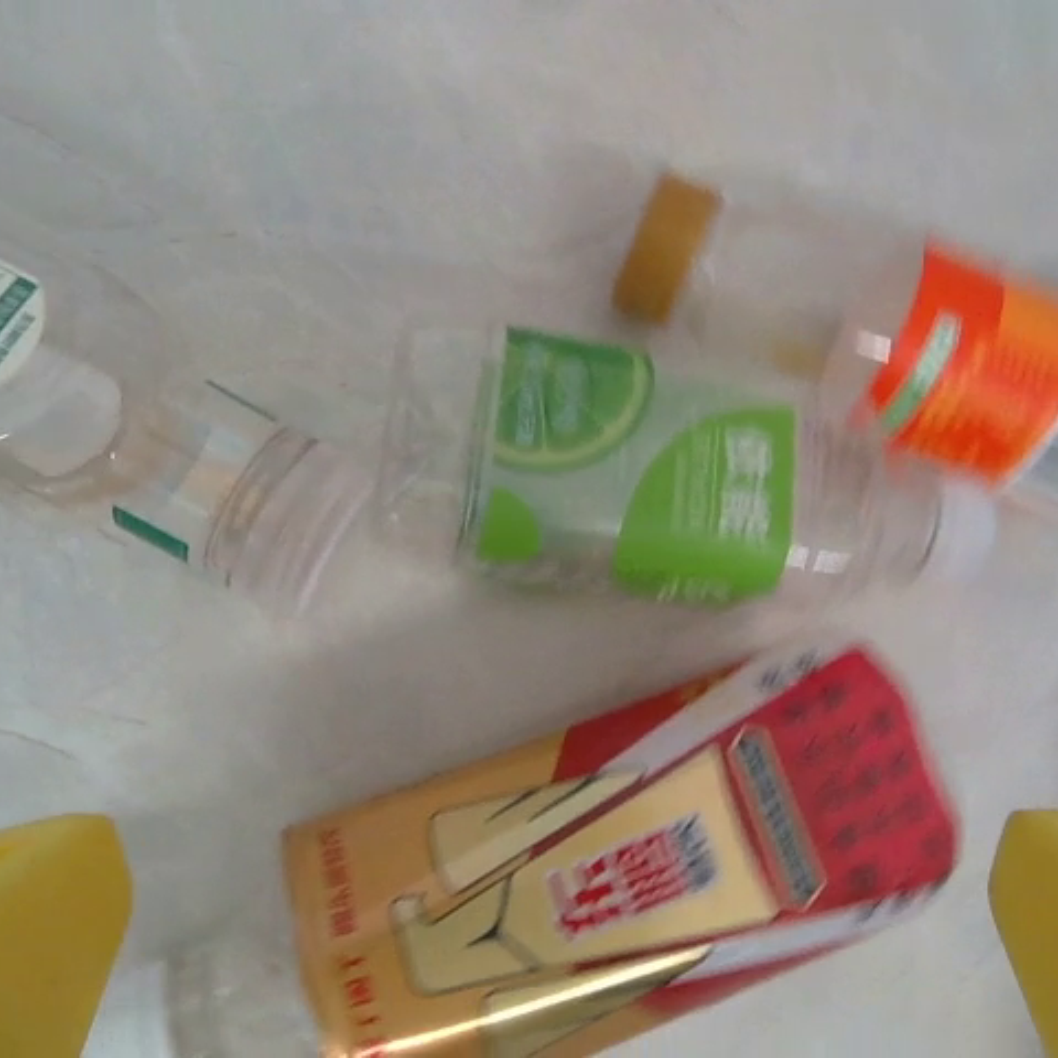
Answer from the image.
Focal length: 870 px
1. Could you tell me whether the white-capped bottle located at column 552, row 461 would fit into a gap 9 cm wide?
Yes.
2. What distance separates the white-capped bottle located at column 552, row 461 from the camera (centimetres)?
About 19.3 cm.
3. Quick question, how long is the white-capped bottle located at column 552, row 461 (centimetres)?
About 15.7 cm.
